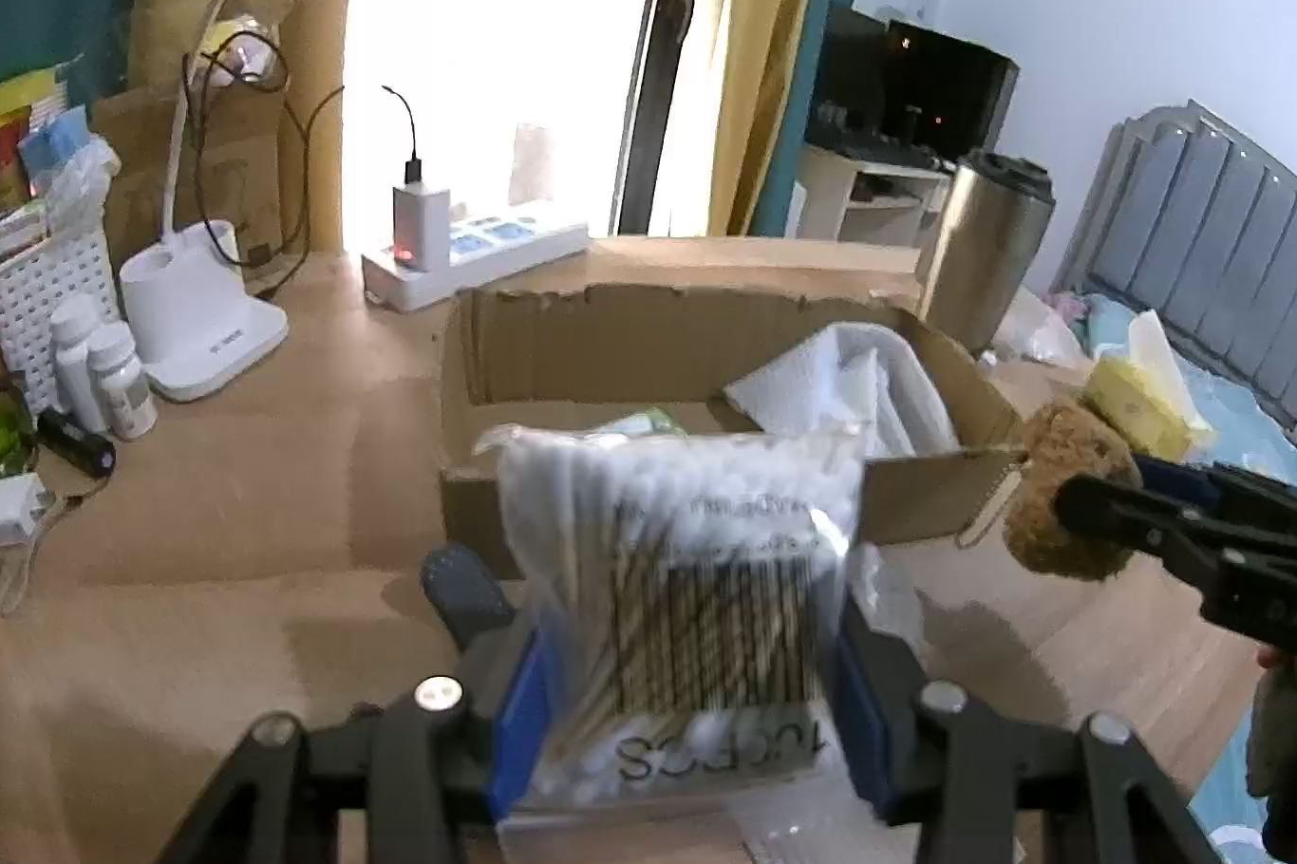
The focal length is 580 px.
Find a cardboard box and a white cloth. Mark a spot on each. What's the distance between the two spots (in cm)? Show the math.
Cardboard box: at (576, 359), depth ≈ 29.0 cm
White cloth: at (851, 372), depth ≈ 31.6 cm
Difference across the image ≈ 14.8 cm
Depth difference = 31.6 - 29.0 = 2.6 cm
Straight-line distance = √(difference across the image² + depth difference²) = √(14.8² + 2.6²) = 15.0 cm
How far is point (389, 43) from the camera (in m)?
1.217
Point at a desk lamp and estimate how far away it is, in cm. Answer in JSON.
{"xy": [197, 325], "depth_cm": 26.4}
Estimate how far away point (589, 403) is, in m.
0.308
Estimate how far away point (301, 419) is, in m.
0.263
